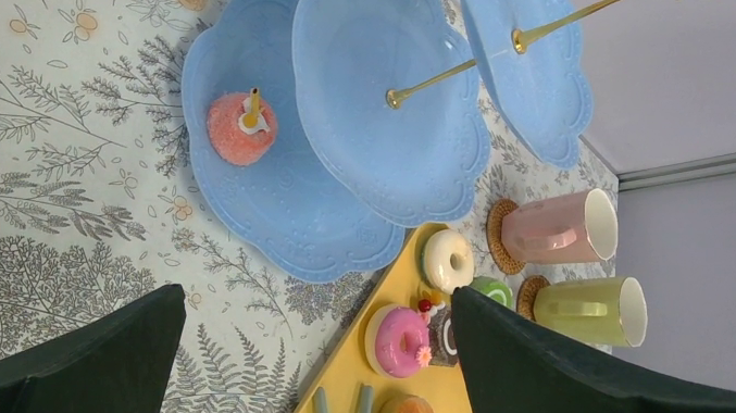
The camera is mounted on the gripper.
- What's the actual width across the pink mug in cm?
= 8
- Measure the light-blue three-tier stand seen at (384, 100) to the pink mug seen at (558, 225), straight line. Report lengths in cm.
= 29
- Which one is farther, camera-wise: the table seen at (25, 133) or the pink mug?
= pink mug
